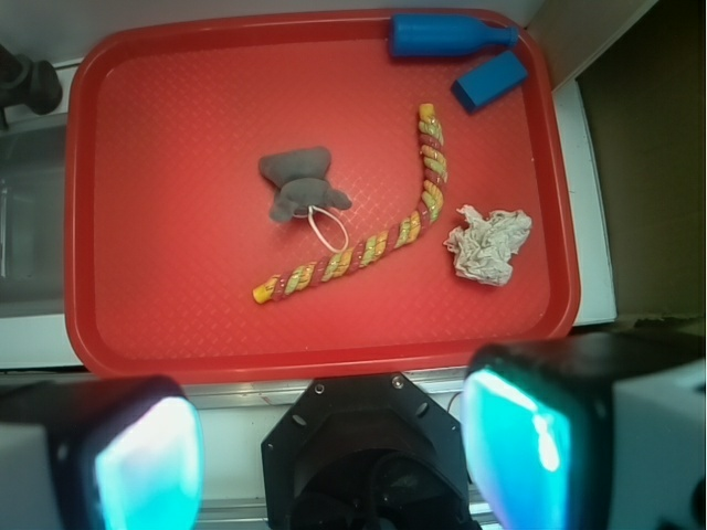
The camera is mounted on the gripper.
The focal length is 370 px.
Find out if the surface at (102, 105) is farther than 200 mm from the camera
Answer: Yep
Where in the image do you see a white paper, and how far from the camera (in mm)? If something is missing from the image, reply None.
Answer: (488, 246), 266 mm
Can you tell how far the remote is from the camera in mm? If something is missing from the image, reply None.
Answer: None
Could you estimate how far the surface at (350, 213) is from the camera in mm?
Answer: Roughly 296 mm from the viewpoint.
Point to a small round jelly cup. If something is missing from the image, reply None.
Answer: None
